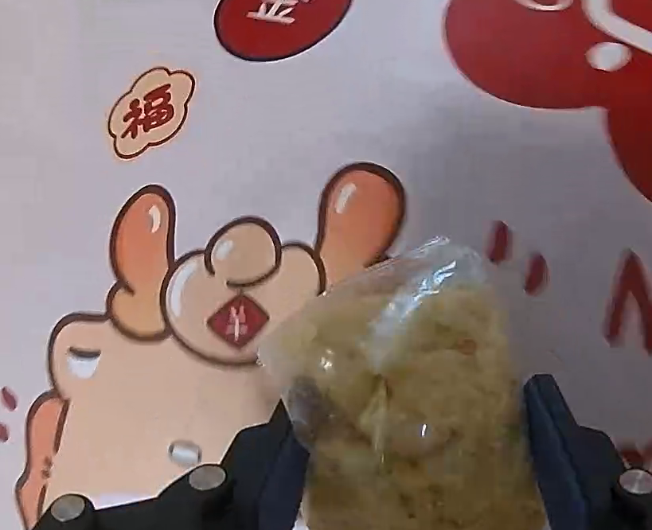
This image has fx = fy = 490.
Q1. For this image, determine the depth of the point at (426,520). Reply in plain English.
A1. The camera depth at the point at (426,520) is 95 millimetres.

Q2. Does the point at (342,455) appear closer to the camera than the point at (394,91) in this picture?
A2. Yes

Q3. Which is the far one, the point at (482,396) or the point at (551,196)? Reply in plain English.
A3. Of the point at (482,396) and the point at (551,196), the one sitting further away is the point at (551,196).

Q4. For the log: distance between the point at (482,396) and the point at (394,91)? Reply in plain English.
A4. In the real scene, the point at (482,396) and the point at (394,91) are separated by 106 millimetres, point to point.

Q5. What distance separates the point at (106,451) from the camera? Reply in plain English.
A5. From where the picture was taken, the point at (106,451) is about 144 millimetres away.

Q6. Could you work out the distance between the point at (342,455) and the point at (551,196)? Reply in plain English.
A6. Going straight from the point at (342,455) to the point at (551,196) covers 103 millimetres.

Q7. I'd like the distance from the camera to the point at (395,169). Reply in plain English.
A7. Measured from the camera, the point at (395,169) is 152 millimetres away.

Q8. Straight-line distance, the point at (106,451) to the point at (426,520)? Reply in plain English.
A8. The Euclidean distance from the point at (106,451) to the point at (426,520) measures 107 millimetres.

